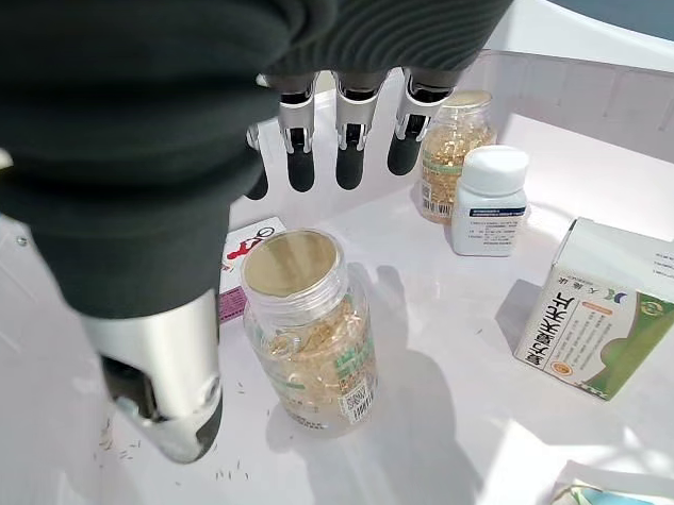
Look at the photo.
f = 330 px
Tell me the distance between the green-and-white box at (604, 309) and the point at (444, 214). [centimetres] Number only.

14.8

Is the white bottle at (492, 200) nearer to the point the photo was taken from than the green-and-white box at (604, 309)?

No

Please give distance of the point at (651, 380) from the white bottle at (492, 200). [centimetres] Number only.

12.4

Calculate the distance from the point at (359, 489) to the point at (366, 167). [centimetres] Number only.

23.8

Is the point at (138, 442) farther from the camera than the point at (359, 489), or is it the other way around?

point at (138, 442)

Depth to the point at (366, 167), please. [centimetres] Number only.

29.7

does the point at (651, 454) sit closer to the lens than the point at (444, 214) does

Yes

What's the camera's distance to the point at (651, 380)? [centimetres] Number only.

15.8

